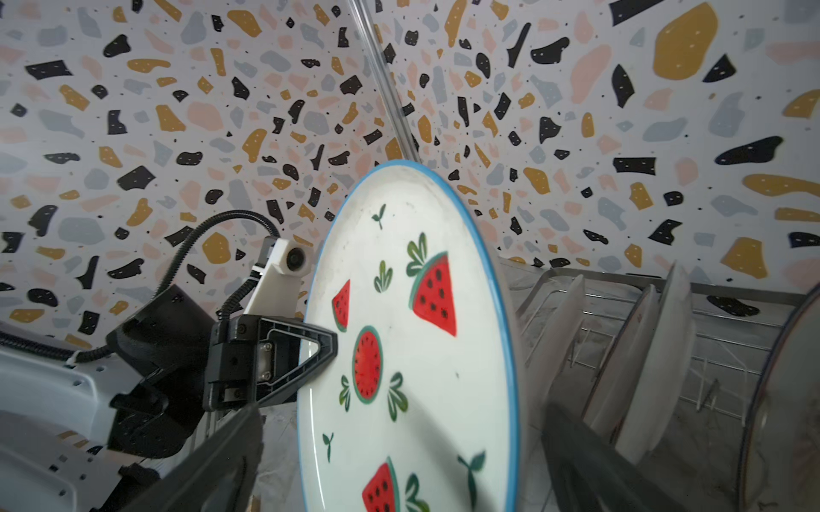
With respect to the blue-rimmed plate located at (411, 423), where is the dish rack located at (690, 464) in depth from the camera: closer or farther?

farther

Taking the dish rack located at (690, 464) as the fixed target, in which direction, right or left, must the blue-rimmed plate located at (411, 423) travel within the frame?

right

